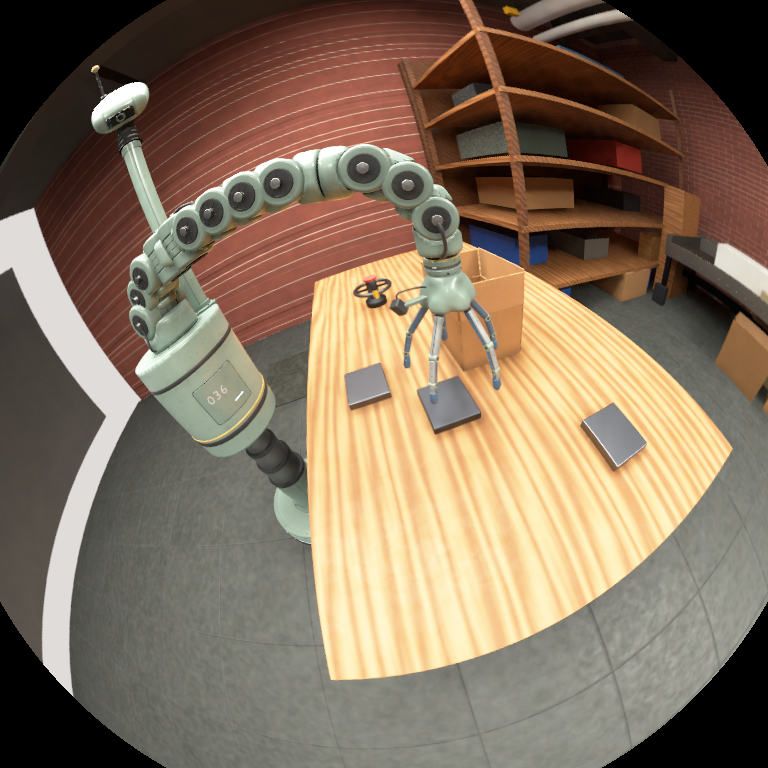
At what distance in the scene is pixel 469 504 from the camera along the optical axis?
42.2 cm

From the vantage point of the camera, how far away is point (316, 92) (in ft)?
4.695

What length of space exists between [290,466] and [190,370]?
0.532 m

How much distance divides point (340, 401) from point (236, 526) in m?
1.311

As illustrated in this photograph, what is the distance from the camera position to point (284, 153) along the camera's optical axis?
6.022 ft

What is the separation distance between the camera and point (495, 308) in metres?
0.556

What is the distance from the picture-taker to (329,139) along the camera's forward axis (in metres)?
1.838

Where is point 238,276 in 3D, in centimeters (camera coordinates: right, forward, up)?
(-167.0, 256.9, 123.4)

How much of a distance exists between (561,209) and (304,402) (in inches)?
118.59

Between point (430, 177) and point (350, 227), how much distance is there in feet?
8.906

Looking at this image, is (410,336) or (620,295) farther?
(620,295)

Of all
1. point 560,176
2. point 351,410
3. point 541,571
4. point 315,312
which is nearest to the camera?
point 541,571

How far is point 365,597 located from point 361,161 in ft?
2.090

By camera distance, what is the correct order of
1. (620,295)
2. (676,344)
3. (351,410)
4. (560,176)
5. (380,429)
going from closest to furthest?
(380,429)
(351,410)
(676,344)
(620,295)
(560,176)

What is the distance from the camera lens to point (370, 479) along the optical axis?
51.2cm

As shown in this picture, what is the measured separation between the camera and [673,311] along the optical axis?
62.51 inches

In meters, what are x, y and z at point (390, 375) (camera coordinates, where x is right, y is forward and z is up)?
(0.018, 0.728, 0.023)

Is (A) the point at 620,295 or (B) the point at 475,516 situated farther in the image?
(A) the point at 620,295

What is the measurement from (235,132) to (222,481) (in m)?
3.277

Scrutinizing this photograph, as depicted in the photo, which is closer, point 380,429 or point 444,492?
point 444,492

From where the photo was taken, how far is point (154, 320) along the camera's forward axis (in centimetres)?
41.7

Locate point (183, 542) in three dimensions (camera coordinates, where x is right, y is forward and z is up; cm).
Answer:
(-140.6, 125.3, -111.2)

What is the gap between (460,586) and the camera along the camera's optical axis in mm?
321
